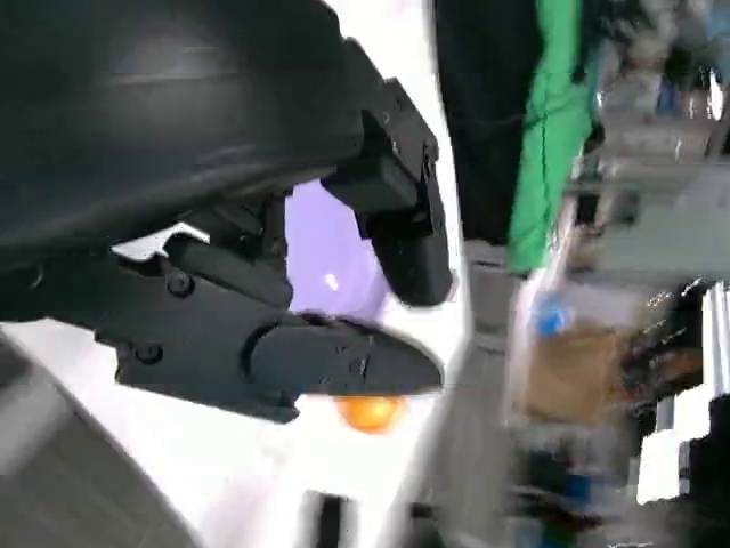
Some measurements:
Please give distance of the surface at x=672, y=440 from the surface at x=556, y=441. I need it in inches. The surface at x=672, y=440 and the surface at x=556, y=441 are 36.3 in apart.
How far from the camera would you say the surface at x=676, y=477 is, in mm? The camera sees the surface at x=676, y=477 at a depth of 3610 mm.
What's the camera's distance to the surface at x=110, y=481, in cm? The surface at x=110, y=481 is at a depth of 107.2 cm.
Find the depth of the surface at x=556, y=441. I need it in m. The surface at x=556, y=441 appears at a camera distance of 3.998 m.
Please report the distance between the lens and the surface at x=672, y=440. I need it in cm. The estimated depth of the surface at x=672, y=440 from the camera is 373.0 cm.
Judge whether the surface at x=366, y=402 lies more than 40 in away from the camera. No.
